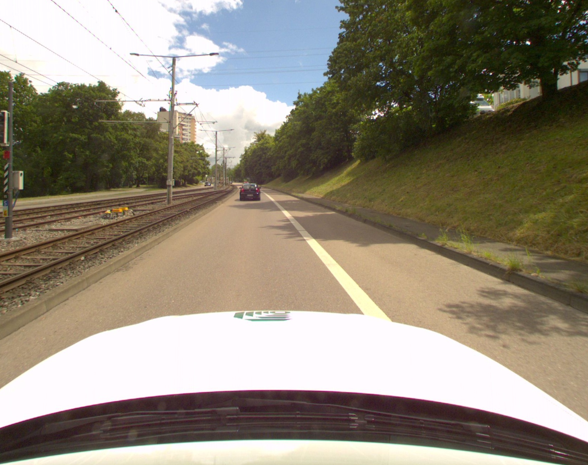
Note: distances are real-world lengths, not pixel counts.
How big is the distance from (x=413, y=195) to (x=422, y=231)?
5.44 meters

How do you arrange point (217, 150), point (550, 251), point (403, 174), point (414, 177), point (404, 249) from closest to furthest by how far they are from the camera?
point (550, 251) → point (404, 249) → point (414, 177) → point (403, 174) → point (217, 150)

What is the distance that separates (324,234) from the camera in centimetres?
1021

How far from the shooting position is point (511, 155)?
1289cm

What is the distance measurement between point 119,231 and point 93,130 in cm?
5177

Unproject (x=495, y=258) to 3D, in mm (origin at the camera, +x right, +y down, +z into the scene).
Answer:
(3250, 365, 6212)

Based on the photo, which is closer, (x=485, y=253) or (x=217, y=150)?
(x=485, y=253)

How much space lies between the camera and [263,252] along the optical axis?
7.68 m

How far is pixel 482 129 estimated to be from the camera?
19.2 metres

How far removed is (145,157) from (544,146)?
75.8 m

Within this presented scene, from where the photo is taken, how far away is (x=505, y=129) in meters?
16.6

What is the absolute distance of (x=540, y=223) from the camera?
772 cm

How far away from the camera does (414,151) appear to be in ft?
83.3

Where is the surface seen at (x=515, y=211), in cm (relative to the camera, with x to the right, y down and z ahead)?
(510, -56, 873)

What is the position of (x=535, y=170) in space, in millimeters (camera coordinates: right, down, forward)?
(6670, -1768, 10320)

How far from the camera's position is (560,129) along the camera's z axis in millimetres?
12704

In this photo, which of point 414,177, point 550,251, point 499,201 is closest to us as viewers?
point 550,251

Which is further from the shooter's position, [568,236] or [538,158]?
[538,158]

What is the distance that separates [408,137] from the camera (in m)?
28.0

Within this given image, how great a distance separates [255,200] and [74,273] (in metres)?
23.3

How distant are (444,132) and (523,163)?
14.4 m

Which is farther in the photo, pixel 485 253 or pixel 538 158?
pixel 538 158

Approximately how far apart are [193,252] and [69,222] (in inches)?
340
